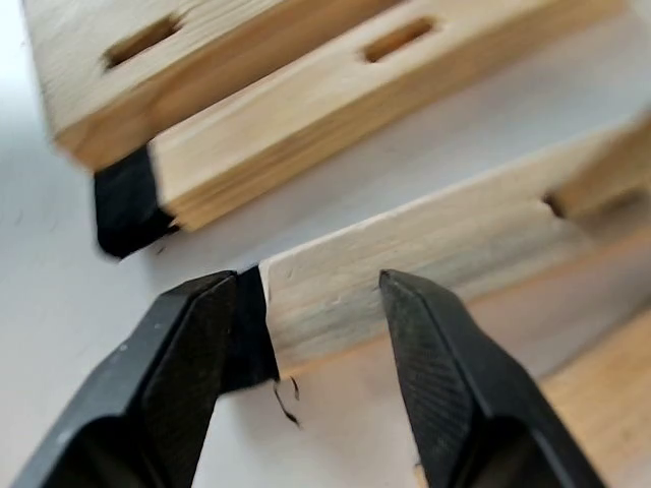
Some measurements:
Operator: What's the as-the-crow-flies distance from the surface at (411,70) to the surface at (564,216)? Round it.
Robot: 7 cm
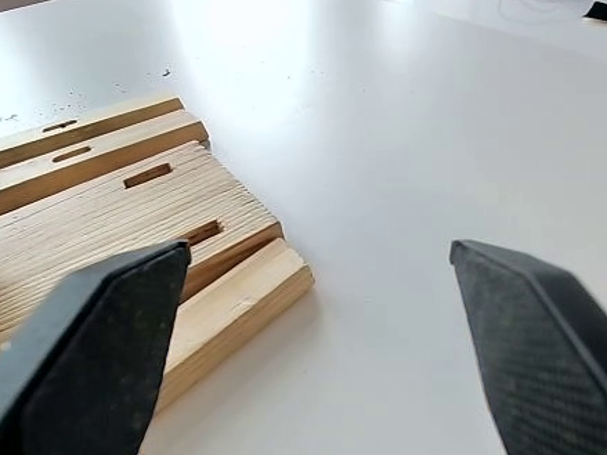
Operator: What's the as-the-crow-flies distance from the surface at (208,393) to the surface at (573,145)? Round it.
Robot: 33 cm
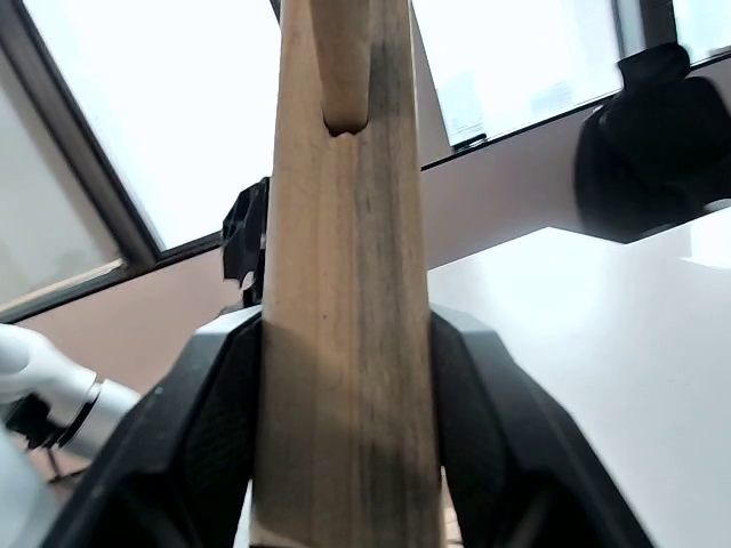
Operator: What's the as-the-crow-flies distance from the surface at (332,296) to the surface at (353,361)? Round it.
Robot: 2 cm
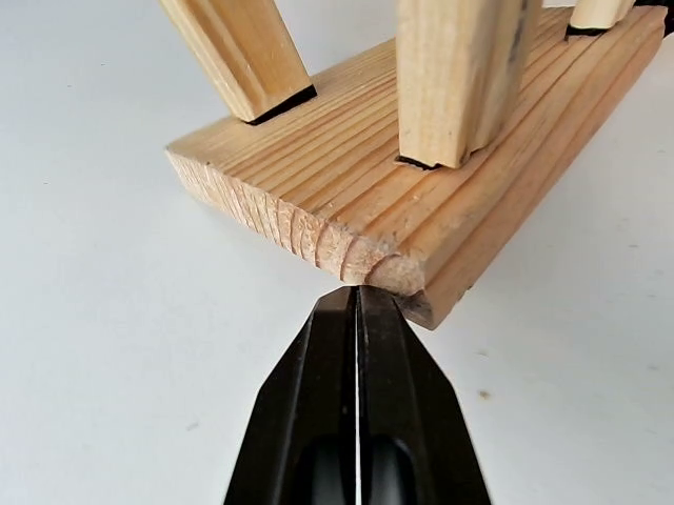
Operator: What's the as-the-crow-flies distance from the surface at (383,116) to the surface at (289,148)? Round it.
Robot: 4 cm
